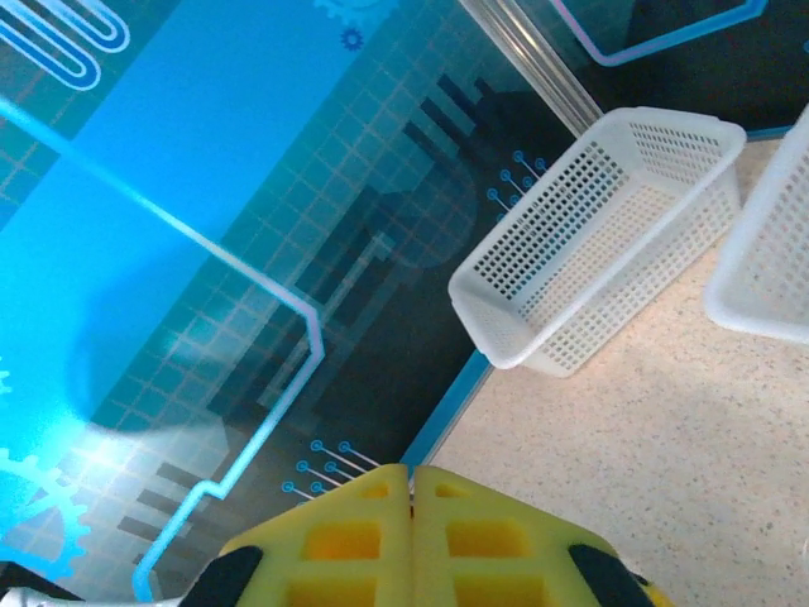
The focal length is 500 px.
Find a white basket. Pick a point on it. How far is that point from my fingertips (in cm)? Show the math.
Where the fingertips would meet: pixel (413, 492), depth ≈ 9.3 cm
White basket: pixel (641, 195), depth ≈ 68.9 cm
Ahead = object depth − fingertip depth = 68.9 − 9.3 = 59.6 cm
Right of the fingertips ≈ 32.8 cm
Down from the fingertips ≈ -19.3 cm
Distance = √(ahead² + right² + down²) = √(59.6² + 32.8² + (-19.3)²) = 70.7 cm
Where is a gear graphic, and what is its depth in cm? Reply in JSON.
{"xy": [57, 496], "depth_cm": 61.3}
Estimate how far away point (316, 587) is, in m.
0.060
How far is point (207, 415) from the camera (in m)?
0.666
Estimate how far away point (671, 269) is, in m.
0.548
